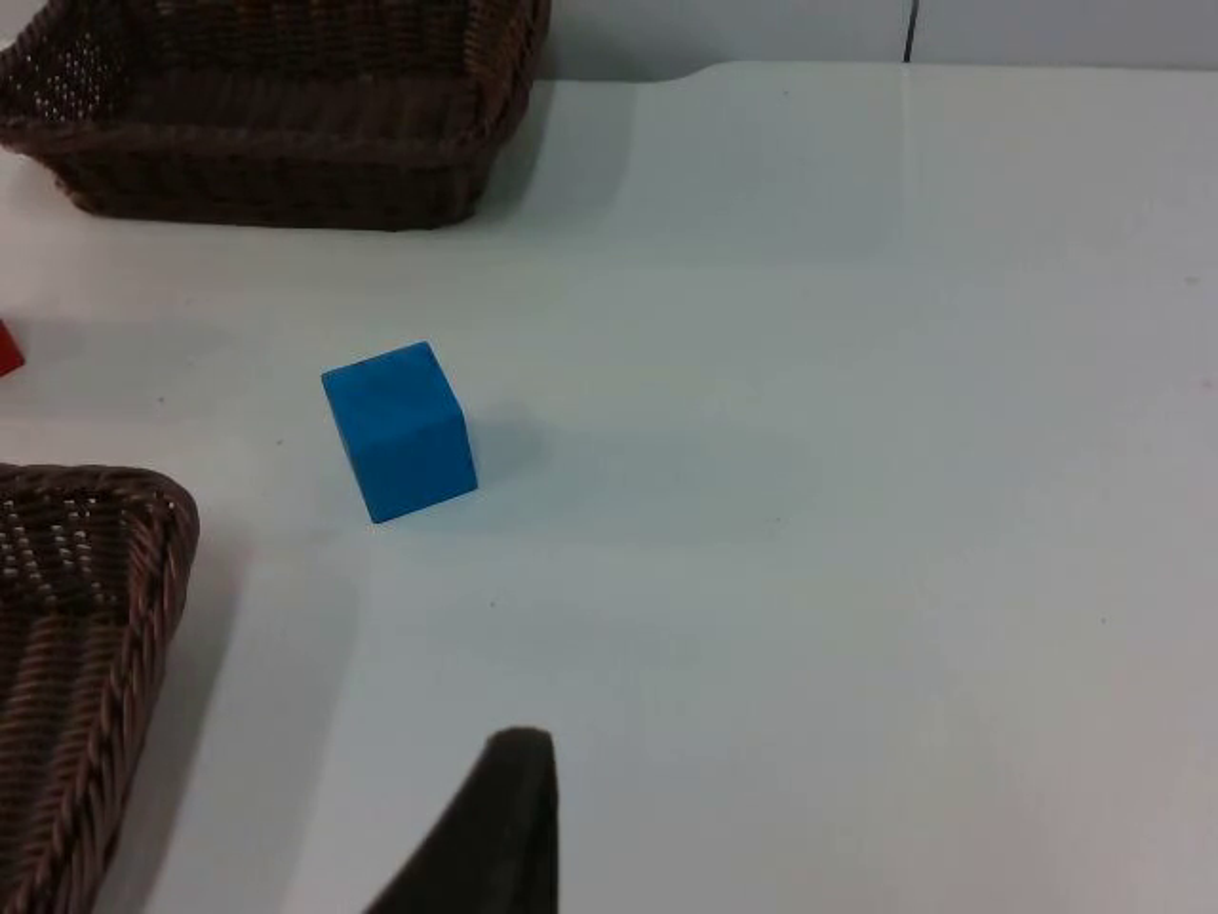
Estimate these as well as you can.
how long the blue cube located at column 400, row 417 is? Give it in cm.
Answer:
Maybe 6.8 cm.
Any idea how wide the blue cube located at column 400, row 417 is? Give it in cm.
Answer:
That'd be about 4.8 cm.
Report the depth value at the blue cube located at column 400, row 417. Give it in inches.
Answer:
18.8 in or so.
